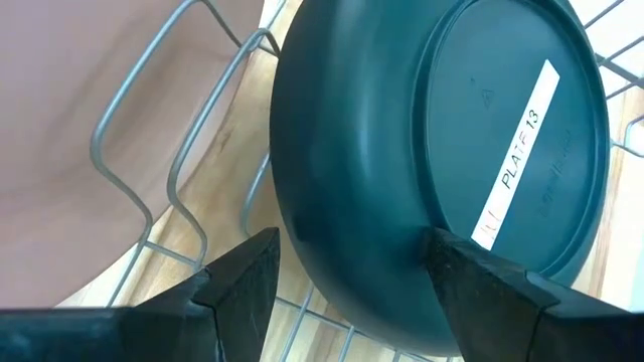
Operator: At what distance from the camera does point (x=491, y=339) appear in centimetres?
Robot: Roughly 7.2 centimetres from the viewpoint.
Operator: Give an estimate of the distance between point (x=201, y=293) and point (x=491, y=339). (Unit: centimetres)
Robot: It's about 6.3 centimetres.
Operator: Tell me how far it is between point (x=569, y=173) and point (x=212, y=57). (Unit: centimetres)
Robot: They're about 17.9 centimetres apart.
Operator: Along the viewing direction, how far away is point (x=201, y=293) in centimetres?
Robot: Somewhere near 6.3 centimetres.
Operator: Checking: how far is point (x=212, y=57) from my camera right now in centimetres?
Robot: The camera is 16.2 centimetres from point (x=212, y=57).
